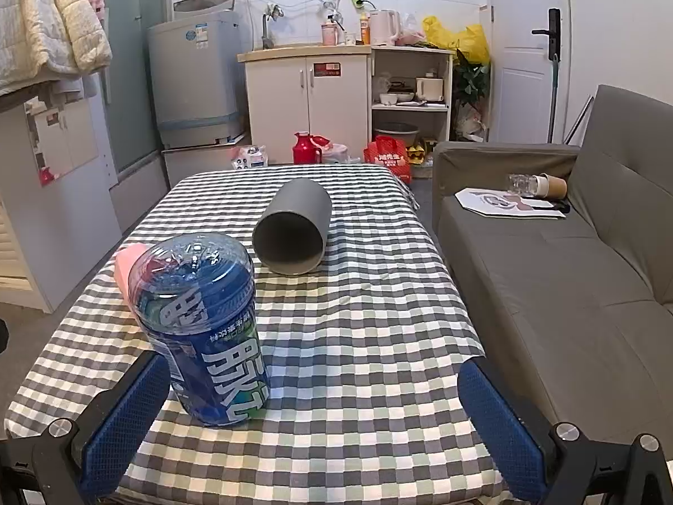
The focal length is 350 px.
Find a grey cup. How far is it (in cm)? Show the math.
Location: (293, 228)
Edges: (274, 272), (318, 183)
Span in pixels = sqrt((318 - 274)^2 + (272 - 183)^2) = 99 px
Physical span: about 10.9 cm
Distance = focal length * physical span / span in pixels = 350 * 10.9 / 99 = 38.5 cm
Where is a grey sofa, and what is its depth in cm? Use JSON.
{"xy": [596, 293], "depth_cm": 56.6}
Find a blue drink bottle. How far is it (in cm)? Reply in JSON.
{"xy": [203, 327], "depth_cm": 15.8}
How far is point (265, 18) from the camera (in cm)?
184.7
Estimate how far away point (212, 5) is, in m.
1.77
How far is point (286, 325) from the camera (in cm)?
28.4
